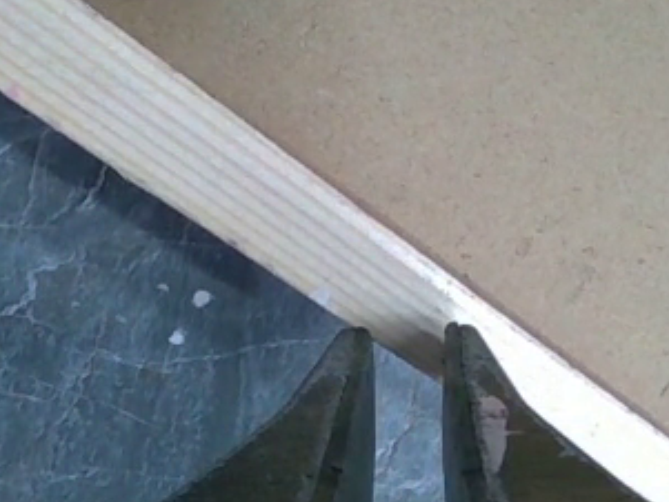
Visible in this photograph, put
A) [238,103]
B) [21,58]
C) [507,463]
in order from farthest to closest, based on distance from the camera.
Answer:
[238,103] > [21,58] > [507,463]

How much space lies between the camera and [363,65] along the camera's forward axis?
14.9cm

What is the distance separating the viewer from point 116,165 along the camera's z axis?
5.10 inches

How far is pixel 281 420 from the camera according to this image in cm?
10.5

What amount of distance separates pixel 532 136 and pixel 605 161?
1.6 centimetres

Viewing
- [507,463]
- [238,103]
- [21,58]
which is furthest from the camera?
[238,103]

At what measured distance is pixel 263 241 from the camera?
0.137m

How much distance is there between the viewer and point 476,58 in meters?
0.154

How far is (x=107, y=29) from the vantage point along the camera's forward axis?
0.125 meters

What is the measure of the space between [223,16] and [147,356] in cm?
5.5

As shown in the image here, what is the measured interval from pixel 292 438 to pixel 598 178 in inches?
3.60

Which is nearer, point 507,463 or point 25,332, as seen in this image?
point 507,463

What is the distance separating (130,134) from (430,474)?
88mm

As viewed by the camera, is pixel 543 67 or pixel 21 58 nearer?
pixel 21 58

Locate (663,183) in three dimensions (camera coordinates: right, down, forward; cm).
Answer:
(6.1, -1.2, 17.2)

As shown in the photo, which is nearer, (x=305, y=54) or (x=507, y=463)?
(x=507, y=463)

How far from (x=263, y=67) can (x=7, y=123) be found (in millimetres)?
37

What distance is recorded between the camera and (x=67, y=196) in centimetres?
14.7

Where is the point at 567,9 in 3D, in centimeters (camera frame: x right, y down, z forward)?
(3.9, -4.0, 15.7)

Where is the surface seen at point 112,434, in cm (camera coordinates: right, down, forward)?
(-3.5, 2.9, 15.7)

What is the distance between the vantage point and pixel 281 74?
0.146m

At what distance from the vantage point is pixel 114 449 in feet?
0.518

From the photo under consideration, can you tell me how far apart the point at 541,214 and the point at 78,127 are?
0.262 ft
